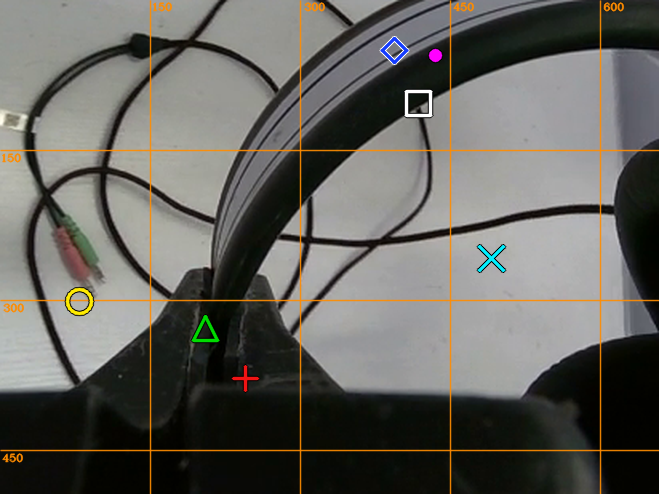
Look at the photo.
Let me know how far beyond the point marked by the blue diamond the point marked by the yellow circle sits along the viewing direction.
~26.6 cm
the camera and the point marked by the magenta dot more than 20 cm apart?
nope
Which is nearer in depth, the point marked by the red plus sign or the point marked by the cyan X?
the point marked by the red plus sign
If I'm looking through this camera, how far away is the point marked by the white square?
~9.9 cm
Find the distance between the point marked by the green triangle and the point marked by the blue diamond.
~5.7 cm
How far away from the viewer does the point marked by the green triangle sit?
~10.6 cm
